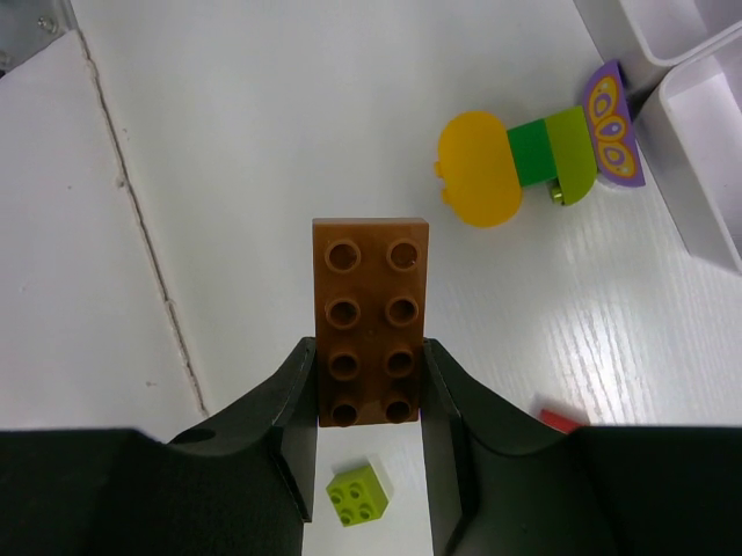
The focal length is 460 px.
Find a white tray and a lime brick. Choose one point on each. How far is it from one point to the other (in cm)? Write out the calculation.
White tray: at (676, 144), depth ≈ 19.0 cm
Lime brick: at (359, 500), depth ≈ 31.6 cm
Difference in the image plane ≈ 25.2 cm
Depth difference = 31.6 - 19.0 = 12.6 cm
Straight-line distance = √(difference in the image plane² + depth difference²) = √(25.2² + 12.6²) = 28.2 cm
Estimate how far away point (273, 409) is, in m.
0.088
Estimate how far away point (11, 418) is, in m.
0.446
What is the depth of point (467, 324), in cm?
29.1
